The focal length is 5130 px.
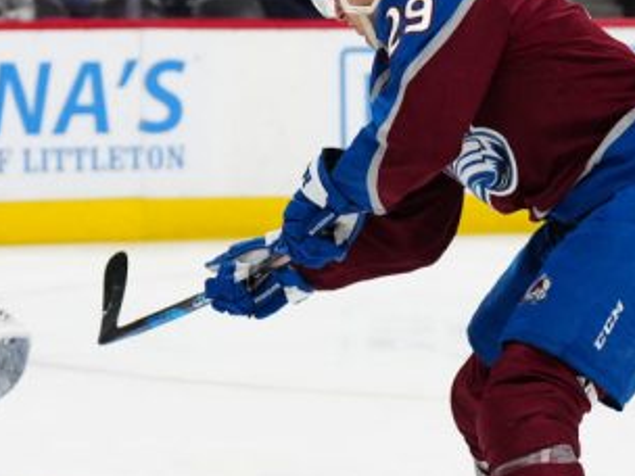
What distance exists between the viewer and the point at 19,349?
823 cm

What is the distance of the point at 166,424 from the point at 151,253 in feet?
22.3

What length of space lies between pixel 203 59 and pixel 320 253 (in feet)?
38.9

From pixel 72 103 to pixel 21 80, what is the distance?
225 mm

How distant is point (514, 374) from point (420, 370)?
6.21 m

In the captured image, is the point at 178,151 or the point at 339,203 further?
the point at 178,151

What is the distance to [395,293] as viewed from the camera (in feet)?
49.6

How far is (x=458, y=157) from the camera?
20.7ft

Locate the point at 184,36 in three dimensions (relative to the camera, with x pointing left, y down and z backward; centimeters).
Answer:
(47, -72, -1832)

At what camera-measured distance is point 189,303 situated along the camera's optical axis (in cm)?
731

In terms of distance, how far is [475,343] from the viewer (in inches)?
261

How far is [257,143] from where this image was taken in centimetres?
1845

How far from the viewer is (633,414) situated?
35.7ft

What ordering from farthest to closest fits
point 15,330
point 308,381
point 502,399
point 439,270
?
1. point 439,270
2. point 308,381
3. point 15,330
4. point 502,399

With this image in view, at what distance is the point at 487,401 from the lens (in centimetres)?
602

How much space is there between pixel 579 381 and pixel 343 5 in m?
0.66

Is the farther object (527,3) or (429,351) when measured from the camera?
(429,351)

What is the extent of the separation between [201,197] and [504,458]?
12551 mm

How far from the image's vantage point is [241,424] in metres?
10.7

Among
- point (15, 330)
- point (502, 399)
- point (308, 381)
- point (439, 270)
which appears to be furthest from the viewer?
point (439, 270)

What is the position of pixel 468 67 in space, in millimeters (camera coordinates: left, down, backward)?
(-177, -199, -5993)

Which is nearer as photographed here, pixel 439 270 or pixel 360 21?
pixel 360 21

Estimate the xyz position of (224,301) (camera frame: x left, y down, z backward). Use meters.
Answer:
(0.12, 0.08, -6.78)
